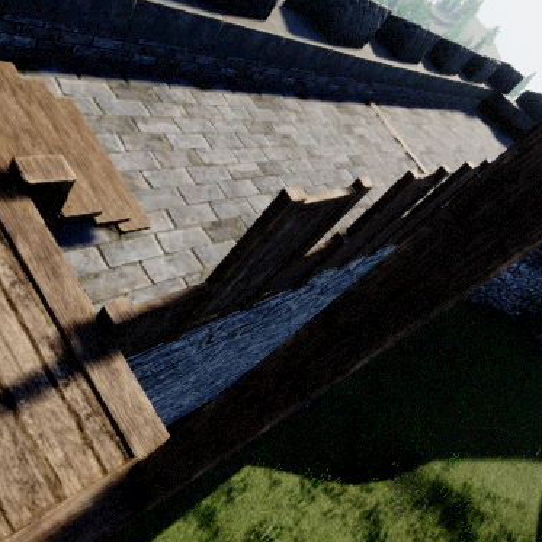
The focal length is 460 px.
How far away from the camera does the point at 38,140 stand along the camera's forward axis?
420cm

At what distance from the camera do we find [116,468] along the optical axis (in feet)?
9.88

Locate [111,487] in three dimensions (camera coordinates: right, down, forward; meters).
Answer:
(-0.89, 1.25, 2.93)

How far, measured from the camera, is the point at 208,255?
17.6 ft

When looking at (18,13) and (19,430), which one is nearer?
(19,430)

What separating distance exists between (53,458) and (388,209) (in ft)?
13.6

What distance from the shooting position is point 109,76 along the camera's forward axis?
20.4 feet

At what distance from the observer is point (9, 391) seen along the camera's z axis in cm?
301

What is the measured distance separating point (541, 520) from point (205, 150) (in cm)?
1623

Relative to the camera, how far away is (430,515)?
13.7 meters

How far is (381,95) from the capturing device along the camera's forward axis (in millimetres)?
11233

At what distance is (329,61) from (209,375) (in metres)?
6.42

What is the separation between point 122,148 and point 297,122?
145 inches

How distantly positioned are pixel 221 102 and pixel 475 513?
1413 cm

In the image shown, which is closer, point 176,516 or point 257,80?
point 257,80

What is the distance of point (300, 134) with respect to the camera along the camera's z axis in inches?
320

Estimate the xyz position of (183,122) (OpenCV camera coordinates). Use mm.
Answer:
(-1119, -2018, 6471)

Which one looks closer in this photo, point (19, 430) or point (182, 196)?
point (19, 430)

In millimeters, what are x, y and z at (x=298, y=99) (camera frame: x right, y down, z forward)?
(585, -3337, 8904)

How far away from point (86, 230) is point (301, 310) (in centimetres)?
497

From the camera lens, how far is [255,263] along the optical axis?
4239mm

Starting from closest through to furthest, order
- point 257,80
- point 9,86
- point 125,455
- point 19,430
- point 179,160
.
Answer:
point 19,430 → point 125,455 → point 9,86 → point 179,160 → point 257,80

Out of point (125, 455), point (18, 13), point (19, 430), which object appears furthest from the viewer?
point (18, 13)
